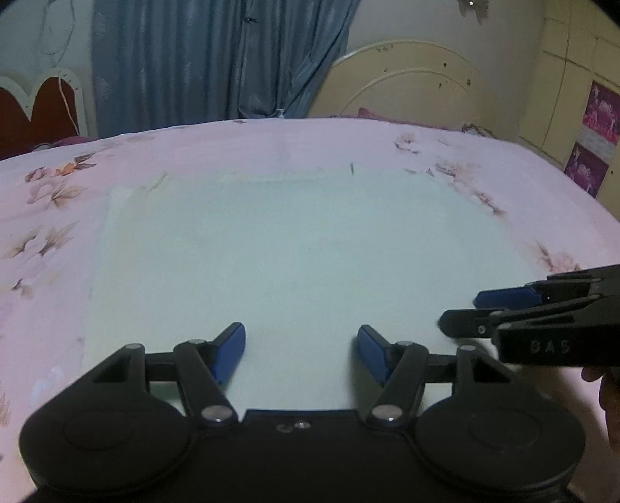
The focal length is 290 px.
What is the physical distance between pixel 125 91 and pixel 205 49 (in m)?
0.47

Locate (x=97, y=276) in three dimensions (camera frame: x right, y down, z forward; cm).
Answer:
(-15.8, 1.1, 18.1)

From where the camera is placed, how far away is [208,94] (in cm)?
125.2

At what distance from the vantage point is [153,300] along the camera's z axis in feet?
0.57

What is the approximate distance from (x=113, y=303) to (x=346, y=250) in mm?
183

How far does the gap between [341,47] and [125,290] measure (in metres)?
1.69

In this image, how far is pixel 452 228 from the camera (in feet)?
0.94

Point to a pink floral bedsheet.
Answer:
(47, 201)

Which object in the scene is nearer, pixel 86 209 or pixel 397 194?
pixel 86 209

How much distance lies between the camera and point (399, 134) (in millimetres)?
518

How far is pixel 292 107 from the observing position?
1421mm

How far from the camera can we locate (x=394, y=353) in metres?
0.10

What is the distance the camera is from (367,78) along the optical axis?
1.43 meters

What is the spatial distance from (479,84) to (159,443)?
2.46m

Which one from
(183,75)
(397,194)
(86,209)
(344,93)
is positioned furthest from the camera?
(344,93)

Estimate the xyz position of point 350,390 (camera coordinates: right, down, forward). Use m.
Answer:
(0.026, 0.070, 0.145)

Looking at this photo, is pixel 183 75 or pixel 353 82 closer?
pixel 183 75

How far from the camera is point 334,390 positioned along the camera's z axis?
145mm
